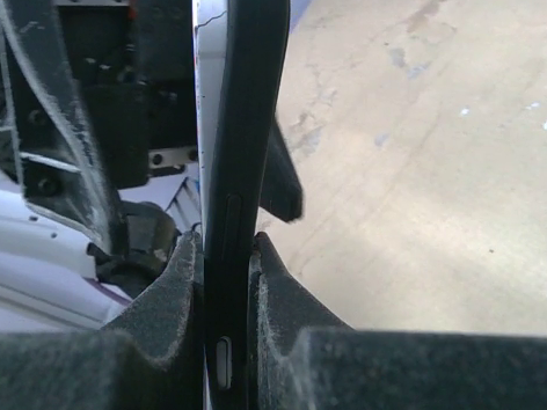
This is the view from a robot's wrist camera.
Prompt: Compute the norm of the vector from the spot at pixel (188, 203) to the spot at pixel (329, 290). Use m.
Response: 0.388

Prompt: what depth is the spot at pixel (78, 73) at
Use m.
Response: 0.220

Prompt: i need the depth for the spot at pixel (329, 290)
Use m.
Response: 0.426

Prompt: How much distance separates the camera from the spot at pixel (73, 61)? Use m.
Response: 0.219

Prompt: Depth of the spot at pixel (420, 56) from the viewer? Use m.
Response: 0.464

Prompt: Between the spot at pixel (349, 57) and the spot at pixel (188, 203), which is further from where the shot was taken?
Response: spot at pixel (188, 203)

